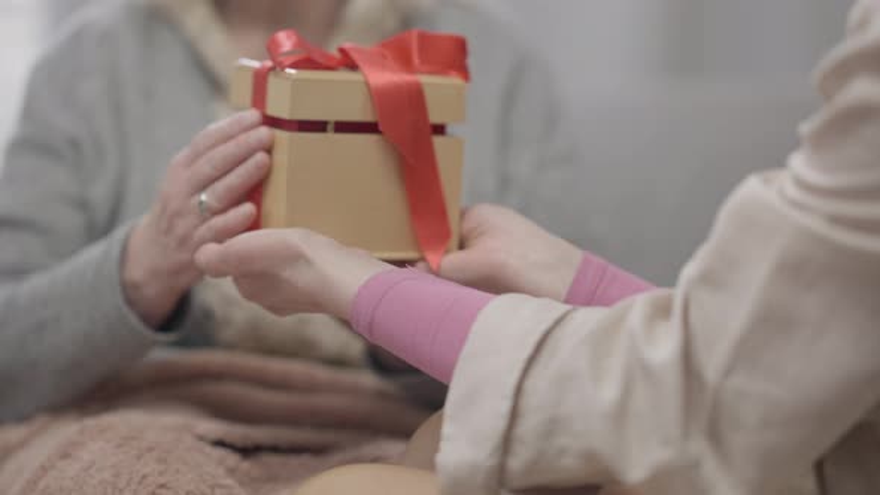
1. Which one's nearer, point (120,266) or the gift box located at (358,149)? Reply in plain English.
Of point (120,266) and the gift box located at (358,149), nearest the camera position is the gift box located at (358,149).
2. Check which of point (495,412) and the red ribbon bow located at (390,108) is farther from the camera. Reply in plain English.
Of the two, point (495,412) and the red ribbon bow located at (390,108), the farther is the red ribbon bow located at (390,108).
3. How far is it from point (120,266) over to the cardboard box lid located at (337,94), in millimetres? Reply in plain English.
distance from point (120,266) to the cardboard box lid located at (337,94) is roughly 286 millimetres
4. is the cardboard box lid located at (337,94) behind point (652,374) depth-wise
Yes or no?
Yes
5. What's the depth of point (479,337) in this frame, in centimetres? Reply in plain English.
In this image, the depth of point (479,337) is roughly 87.9 centimetres.
